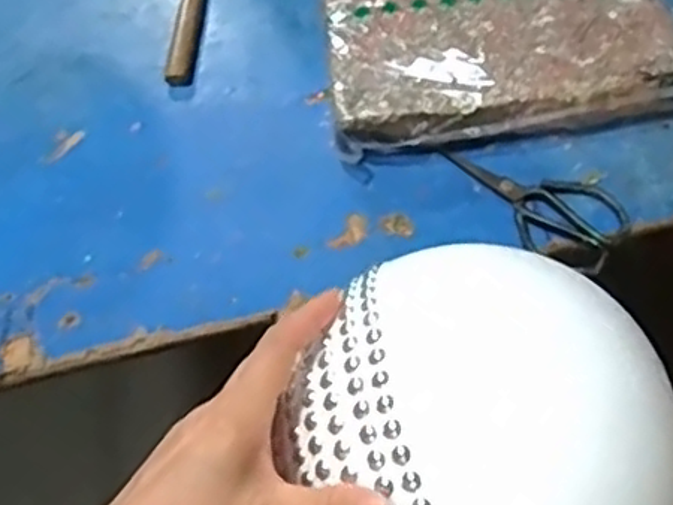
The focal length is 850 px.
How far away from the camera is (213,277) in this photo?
0.765 m

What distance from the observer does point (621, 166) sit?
794 millimetres

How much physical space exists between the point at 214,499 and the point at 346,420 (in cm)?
5.8

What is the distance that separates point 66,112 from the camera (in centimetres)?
91.9

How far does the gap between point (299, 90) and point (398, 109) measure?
0.147m

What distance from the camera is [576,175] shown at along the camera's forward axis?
0.789 m

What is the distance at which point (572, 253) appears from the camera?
0.741 metres

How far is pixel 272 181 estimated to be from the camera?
0.822m

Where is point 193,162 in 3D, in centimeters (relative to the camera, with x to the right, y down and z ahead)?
(-13.8, -9.0, 85.7)

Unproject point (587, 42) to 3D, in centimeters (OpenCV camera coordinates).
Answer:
(24.7, -20.7, 81.1)

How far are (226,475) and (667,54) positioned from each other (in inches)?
25.64

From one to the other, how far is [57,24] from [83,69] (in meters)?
0.088

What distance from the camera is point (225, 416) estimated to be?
0.348 metres

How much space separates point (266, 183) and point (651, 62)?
38.8 cm

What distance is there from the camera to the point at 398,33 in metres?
0.842

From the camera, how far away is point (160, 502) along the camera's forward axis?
1.070 feet

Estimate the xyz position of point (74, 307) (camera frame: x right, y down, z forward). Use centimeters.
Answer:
(-22.5, 4.7, 77.3)

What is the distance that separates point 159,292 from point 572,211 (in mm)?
375
